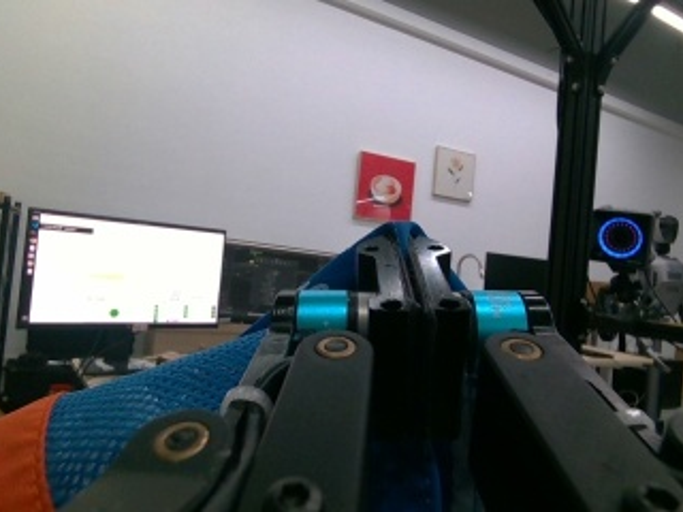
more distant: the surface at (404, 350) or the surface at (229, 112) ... the surface at (229, 112)
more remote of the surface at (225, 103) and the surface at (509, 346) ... the surface at (225, 103)
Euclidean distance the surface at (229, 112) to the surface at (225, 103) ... 0.06 meters
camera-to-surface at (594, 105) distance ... 1.25 meters
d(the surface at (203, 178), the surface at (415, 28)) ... 1.96 meters
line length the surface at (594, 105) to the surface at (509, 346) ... 1.42 meters
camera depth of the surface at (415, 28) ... 3.48 meters
